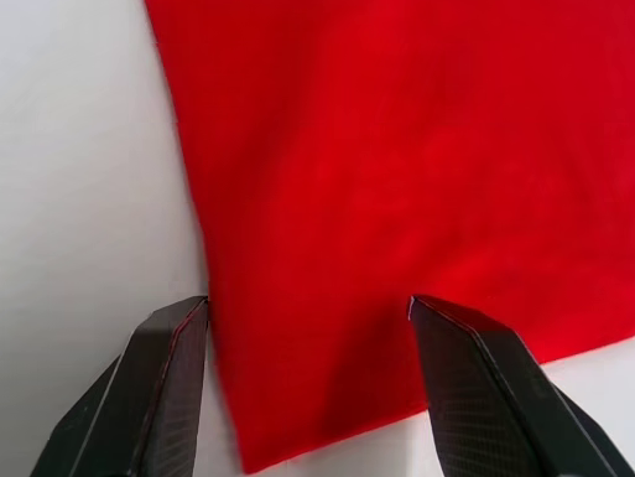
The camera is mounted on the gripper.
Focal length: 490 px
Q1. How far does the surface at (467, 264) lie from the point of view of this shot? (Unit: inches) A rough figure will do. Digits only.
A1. 5

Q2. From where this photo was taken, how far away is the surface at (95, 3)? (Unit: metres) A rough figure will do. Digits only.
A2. 0.11

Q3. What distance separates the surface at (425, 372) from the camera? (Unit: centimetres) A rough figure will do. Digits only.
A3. 9

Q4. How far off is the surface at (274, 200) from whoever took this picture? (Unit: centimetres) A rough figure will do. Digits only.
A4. 10

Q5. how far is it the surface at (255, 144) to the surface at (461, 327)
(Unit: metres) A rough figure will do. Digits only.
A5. 0.06

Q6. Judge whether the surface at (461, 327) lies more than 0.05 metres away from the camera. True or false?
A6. True

